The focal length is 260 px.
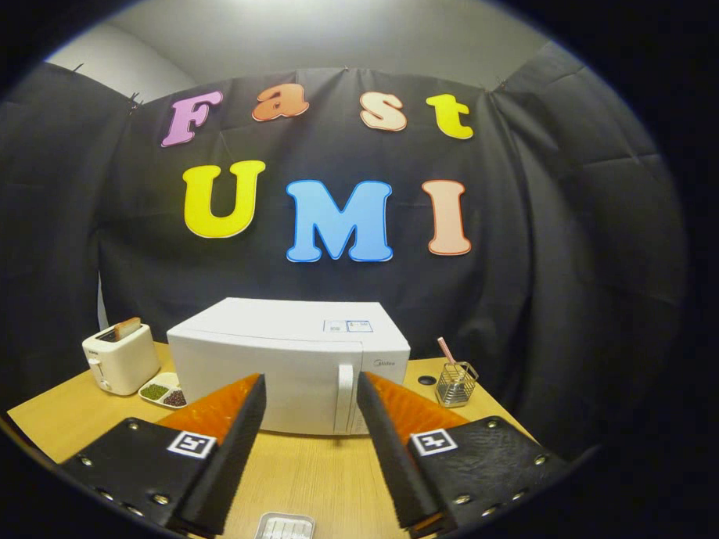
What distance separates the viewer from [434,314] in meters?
0.845

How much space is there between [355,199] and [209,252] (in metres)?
0.545

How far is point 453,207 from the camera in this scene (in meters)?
0.837

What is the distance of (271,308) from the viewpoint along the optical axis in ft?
1.699

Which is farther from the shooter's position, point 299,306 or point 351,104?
point 351,104

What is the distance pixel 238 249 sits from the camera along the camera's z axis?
0.791 meters

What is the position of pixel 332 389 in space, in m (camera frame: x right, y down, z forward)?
(-0.034, 0.215, 0.357)

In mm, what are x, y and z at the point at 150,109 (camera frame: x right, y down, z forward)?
(-991, -978, 700)

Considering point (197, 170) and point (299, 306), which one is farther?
point (197, 170)

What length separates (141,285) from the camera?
2.384ft

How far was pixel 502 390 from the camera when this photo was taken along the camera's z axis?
0.778 meters

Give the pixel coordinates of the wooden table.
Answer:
[307, 468]

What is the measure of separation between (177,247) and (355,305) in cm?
69.4

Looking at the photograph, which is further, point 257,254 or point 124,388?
point 257,254

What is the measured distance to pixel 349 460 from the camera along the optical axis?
319mm

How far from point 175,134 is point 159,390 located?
1.121m

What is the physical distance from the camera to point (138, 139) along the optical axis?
0.700 metres

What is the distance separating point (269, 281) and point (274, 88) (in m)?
0.938
